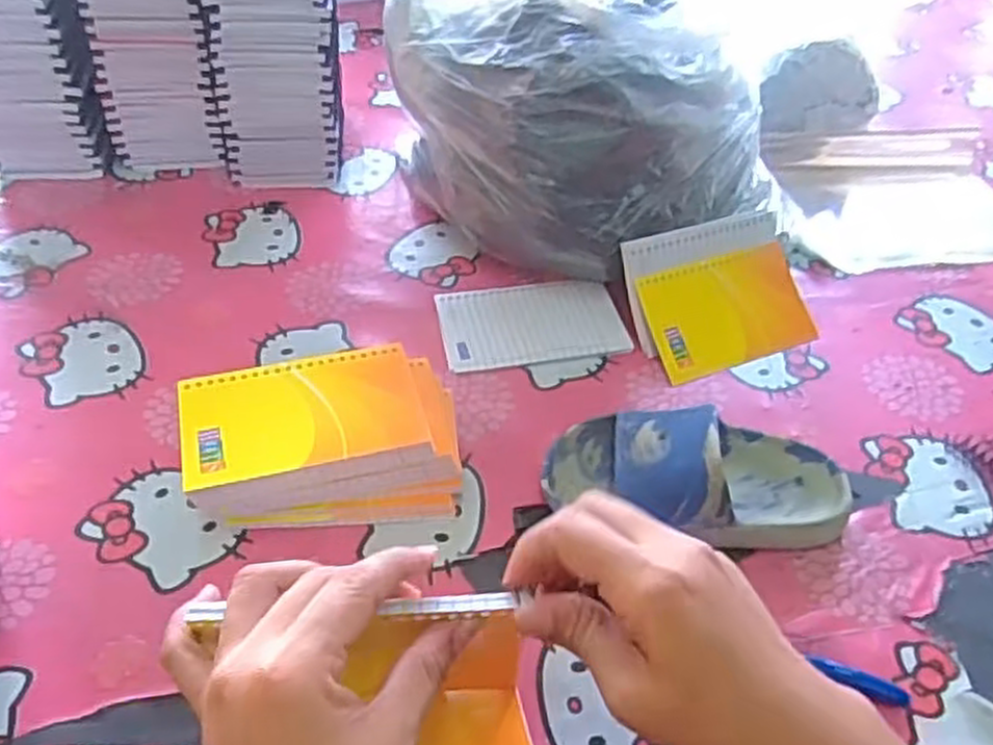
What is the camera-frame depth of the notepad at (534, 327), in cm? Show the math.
Edge pixels: (441, 335), (620, 315)
Actual size across the line of sight ≈ 13.3 cm
Size in the image = √((620 − 441)² + (335 − 315)²) = 180 px
Focal length ≈ 820 px
Depth = focal length × actual size ÷ size in the image = 820 × 13.3 ÷ 180 = 60.6 cm
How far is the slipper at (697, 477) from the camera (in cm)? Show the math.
Edge pixels: (553, 441), (852, 510)
Actual size across the line of sight ≈ 17.9 cm
Size in the image = √((852 − 553)² + (510 − 441)²) = 307 px
Depth = focal length × actual size ÷ size in the image = 820 × 17.9 ÷ 307 = 47.8 cm
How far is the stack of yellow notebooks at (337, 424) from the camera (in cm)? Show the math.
Edge pixels: (180, 454), (456, 426)
Actual size across the line of sight ≈ 16.3 cm
Size in the image = √((456 − 180)² + (454 − 426)²) = 277 px
Depth = focal length × actual size ÷ size in the image = 820 × 16.3 ÷ 277 = 48.3 cm
